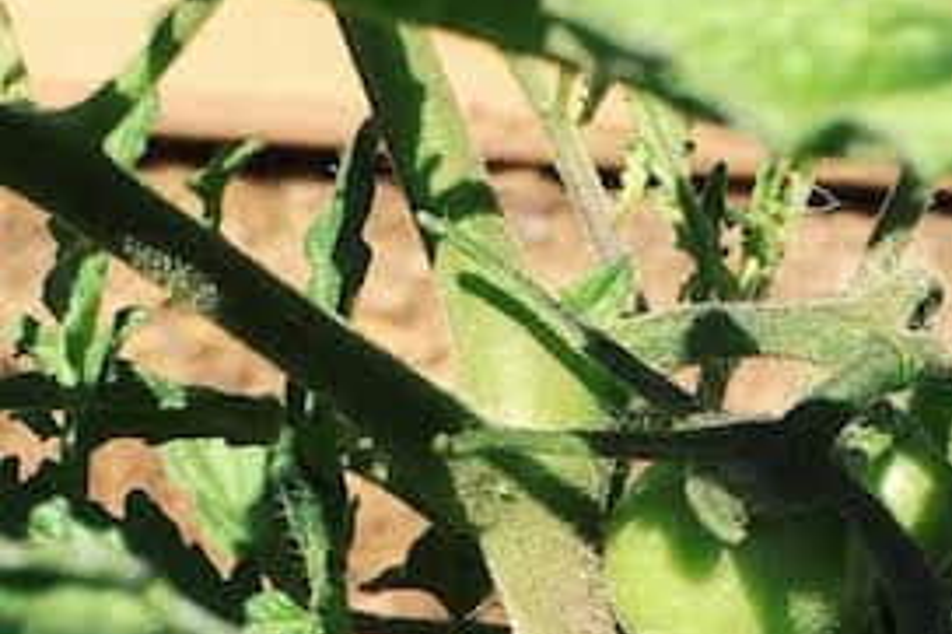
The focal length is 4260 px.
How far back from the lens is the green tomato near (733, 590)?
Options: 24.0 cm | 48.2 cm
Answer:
48.2 cm
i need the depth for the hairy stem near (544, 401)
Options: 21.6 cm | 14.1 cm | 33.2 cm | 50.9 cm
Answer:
50.9 cm
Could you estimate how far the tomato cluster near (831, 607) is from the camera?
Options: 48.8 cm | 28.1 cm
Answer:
48.8 cm
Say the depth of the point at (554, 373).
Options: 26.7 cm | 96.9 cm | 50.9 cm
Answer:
50.9 cm
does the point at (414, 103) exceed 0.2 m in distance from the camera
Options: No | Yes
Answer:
Yes
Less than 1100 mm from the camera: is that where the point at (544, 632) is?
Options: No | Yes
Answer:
Yes
